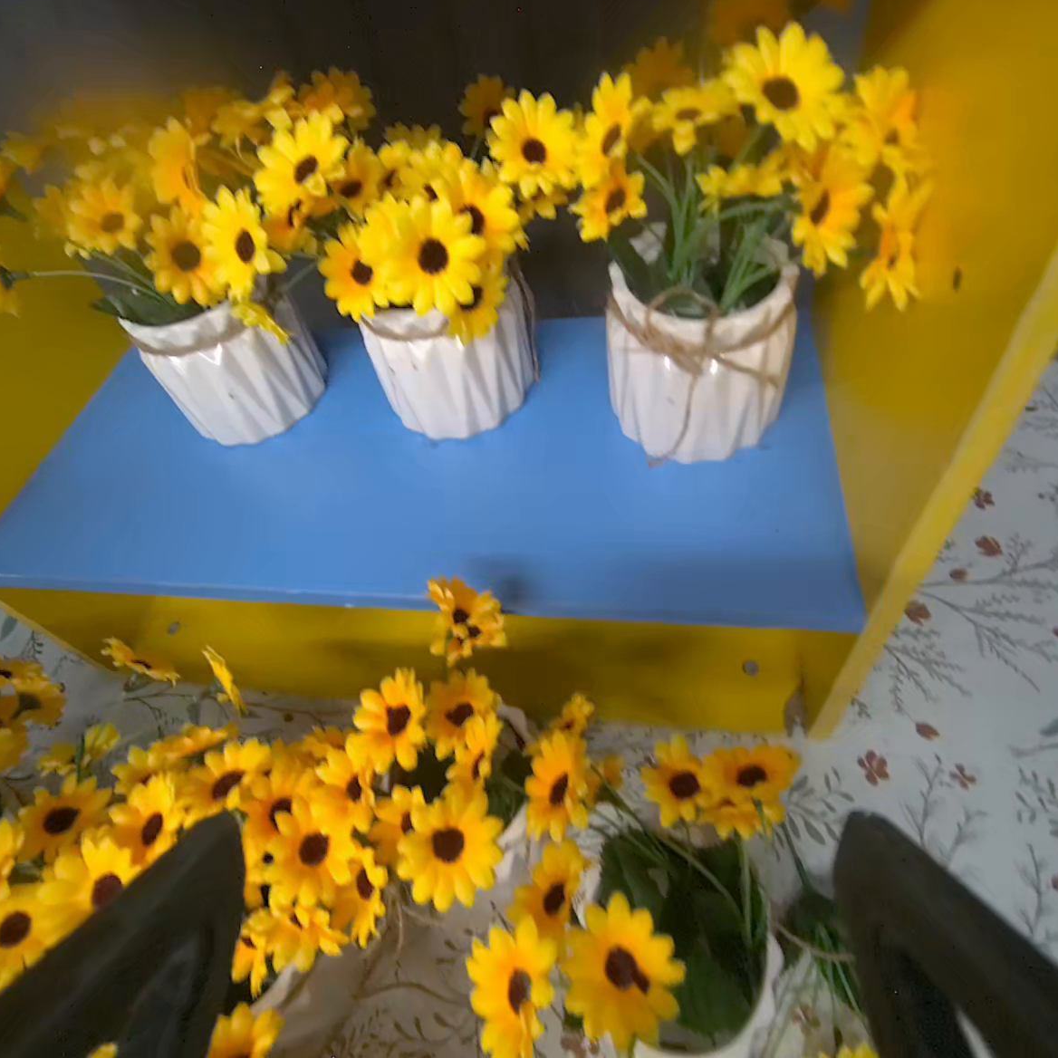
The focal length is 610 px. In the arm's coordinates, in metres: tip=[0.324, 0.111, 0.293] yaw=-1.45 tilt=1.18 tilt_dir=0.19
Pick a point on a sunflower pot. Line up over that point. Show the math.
Sunflower pot: pixel (246, 384)
Going straight down, the gripper lands at: (613, 964)
Offset right in the image ≈ -0.197 m
Offset up in the image ≈ 0.258 m
Image right, in the arm's axes = (cos(yaw), sin(yaw)) = (cos(-1.45), sin(-1.45)) = (0.121, -0.993)
Image up, in the arm's axes = (-sin(yaw), cos(yaw)) = (0.993, 0.121)
Move = offset right * image right + offset up * image up = -0.197 * (0.121, -0.993) + 0.258 * (0.993, 0.121) = (0.232, 0.227) m
New position = tip + move = (0.324, 0.111) + (0.232, 0.227) = (0.556, 0.338) m
Length of the move = sqrt(0.232^2 + 0.227^2) = 0.325 m
Already lined up (within 0.02 m)? 0.325 >= 0.02, so no
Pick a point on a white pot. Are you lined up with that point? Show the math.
White pot: pixel (452, 388)
Going straight down, the gripper lands at: (613, 964)
Offset right in the image ≈ -0.072 m
Offset up in the image ≈ 0.237 m
Image right, in the arm's axes = (cos(yaw), sin(yaw)) = (cos(-1.45), sin(-1.45)) = (0.121, -0.993)
Image up, in the arm's axes = (-sin(yaw), cos(yaw)) = (0.993, 0.121)
Move = offset right * image right + offset up * image up = -0.072 * (0.121, -0.993) + 0.237 * (0.993, 0.121) = (0.227, 0.100) m
New position = tip + move = (0.324, 0.111) + (0.227, 0.100) = (0.551, 0.211) m
Length of the move = sqrt(0.227^2 + 0.100^2) = 0.248 m
Lined up (within 0.02 m)? 0.248 >= 0.02, so no
